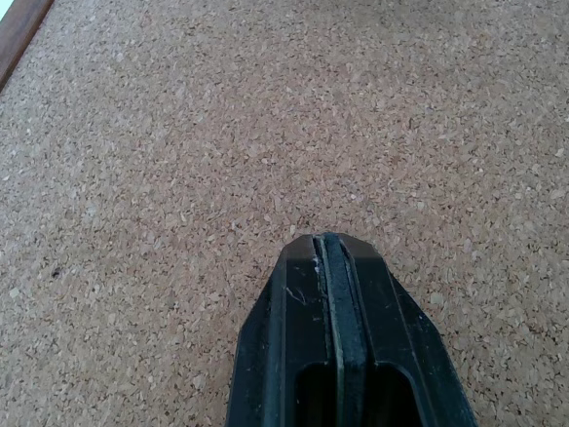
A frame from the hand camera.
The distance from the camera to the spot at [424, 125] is 119 millimeters.
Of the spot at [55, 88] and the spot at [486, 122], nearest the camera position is the spot at [486, 122].
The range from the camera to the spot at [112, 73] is 149 millimeters.
